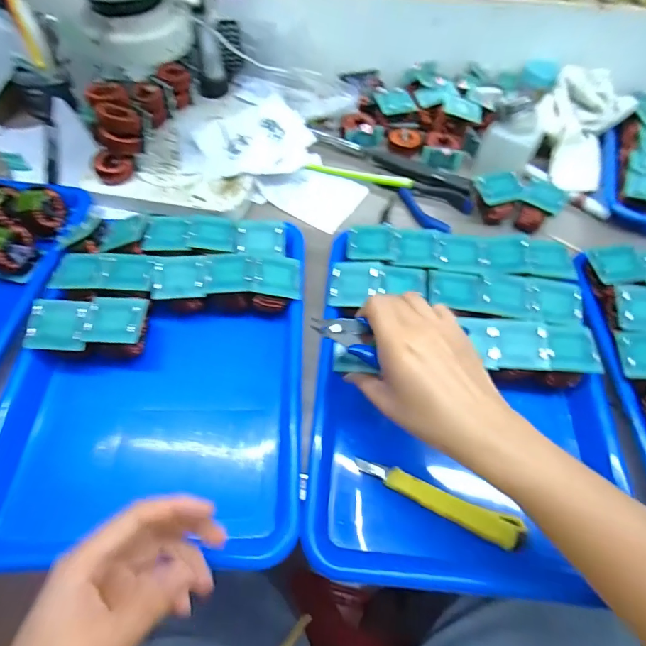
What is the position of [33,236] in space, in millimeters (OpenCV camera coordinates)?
(-313, -93, 439)

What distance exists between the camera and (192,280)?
1.266ft

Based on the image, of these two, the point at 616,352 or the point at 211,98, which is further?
the point at 211,98

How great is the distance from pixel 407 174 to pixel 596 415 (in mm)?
352

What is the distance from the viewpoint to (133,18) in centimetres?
35.3

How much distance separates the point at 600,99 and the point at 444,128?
0.658ft

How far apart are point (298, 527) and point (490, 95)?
504 mm

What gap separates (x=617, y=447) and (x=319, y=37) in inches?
24.88

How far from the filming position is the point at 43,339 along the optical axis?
1.171 ft

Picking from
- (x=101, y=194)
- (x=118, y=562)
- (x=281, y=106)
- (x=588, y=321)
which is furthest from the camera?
(x=281, y=106)

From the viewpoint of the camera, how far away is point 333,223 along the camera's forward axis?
0.511 metres

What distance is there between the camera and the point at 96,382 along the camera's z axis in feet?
1.284

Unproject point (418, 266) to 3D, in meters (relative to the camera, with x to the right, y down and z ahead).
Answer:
(0.095, -0.056, 0.403)

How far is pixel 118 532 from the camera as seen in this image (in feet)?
0.714

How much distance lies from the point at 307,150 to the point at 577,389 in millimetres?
407

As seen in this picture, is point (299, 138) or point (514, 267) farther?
point (299, 138)

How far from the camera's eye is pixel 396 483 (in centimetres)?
33.0

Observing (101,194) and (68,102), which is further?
(68,102)

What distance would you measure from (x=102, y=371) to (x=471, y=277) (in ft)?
1.216

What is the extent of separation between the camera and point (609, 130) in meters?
0.569

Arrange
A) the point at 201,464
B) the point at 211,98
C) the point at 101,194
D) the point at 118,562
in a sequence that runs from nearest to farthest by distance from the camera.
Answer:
the point at 118,562 → the point at 201,464 → the point at 101,194 → the point at 211,98

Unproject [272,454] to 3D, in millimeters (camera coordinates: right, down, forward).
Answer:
(-43, 112, 346)

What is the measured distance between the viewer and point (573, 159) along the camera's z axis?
546mm
